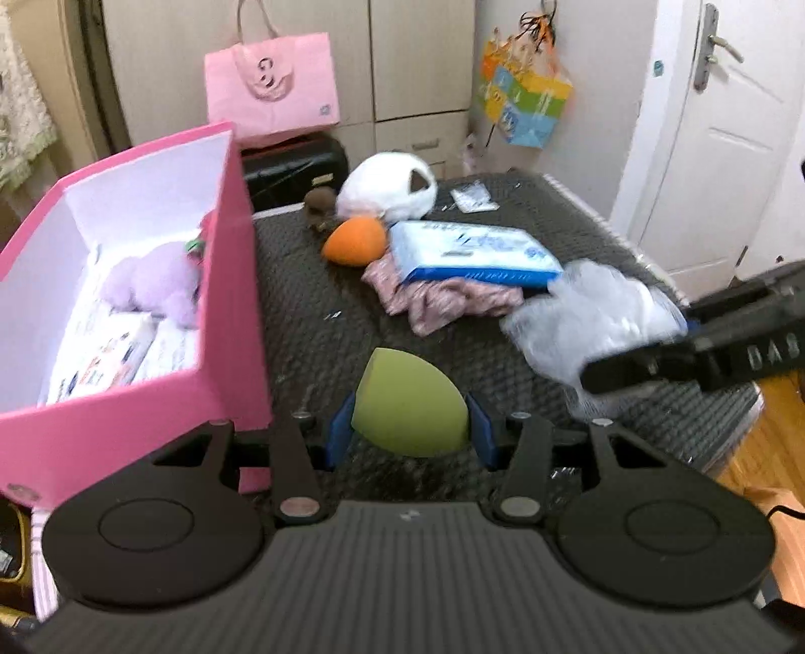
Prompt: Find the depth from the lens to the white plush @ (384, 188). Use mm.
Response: 290

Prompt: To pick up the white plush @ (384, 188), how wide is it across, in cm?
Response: 7.9

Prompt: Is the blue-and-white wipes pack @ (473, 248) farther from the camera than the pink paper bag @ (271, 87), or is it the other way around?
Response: pink paper bag

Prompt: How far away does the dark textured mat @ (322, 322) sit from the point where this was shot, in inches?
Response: 10.3

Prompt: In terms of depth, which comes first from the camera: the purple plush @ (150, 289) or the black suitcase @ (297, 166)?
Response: purple plush

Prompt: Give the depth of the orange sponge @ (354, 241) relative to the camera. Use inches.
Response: 11.1

